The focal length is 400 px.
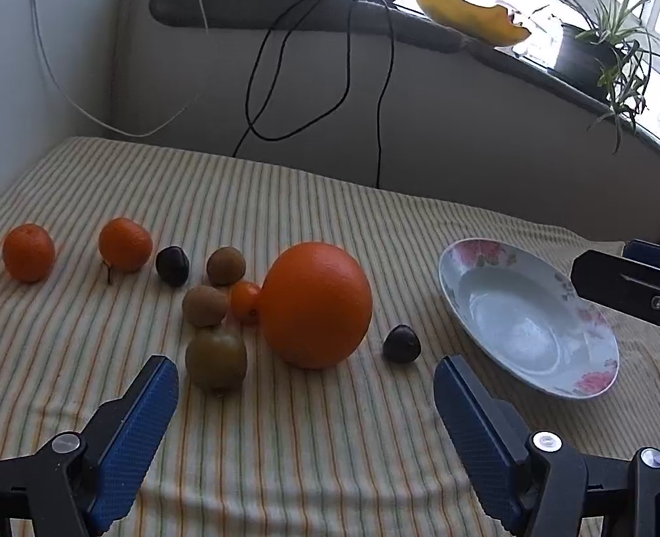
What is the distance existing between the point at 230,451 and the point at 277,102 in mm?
436

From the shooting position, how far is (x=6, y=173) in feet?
0.866

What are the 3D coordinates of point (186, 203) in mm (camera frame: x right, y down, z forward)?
(-120, -54, 321)

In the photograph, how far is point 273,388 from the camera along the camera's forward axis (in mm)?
212

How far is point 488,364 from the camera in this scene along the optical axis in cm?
27.1

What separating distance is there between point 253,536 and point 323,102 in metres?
0.488

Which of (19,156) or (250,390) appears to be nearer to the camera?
(250,390)

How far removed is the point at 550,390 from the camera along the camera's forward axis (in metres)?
0.220

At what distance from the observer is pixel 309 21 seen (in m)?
0.437

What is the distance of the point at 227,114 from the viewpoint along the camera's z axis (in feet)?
1.610

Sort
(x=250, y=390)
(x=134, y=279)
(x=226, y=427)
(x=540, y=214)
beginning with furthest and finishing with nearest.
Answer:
(x=540, y=214), (x=134, y=279), (x=250, y=390), (x=226, y=427)

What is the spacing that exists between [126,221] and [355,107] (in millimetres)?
372

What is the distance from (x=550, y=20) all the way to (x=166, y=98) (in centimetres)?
136.0

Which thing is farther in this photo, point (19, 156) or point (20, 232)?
point (19, 156)

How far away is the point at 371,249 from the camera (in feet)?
1.130

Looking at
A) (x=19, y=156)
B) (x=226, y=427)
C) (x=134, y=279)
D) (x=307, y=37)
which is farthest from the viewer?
(x=307, y=37)

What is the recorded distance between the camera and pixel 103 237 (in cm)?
23.0

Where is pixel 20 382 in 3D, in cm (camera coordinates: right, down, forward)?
(-16.2, 6.2, 16.0)

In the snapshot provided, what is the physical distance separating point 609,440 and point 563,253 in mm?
276

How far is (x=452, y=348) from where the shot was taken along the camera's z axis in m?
0.278

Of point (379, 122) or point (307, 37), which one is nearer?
point (307, 37)

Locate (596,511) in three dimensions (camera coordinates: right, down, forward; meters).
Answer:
(0.056, 0.050, 0.059)

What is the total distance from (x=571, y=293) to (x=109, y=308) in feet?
1.252
